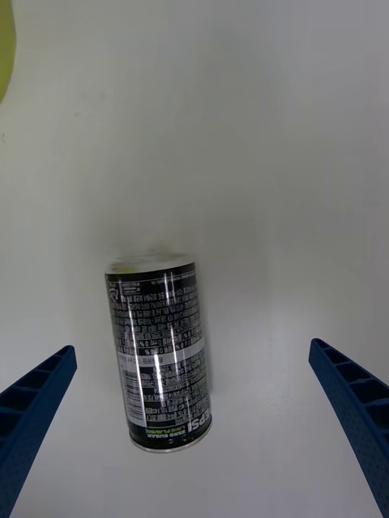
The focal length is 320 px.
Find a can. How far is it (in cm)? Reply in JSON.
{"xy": [160, 352], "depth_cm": 16.6}
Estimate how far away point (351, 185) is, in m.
0.189
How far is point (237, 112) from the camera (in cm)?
19.5
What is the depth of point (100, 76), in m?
0.206
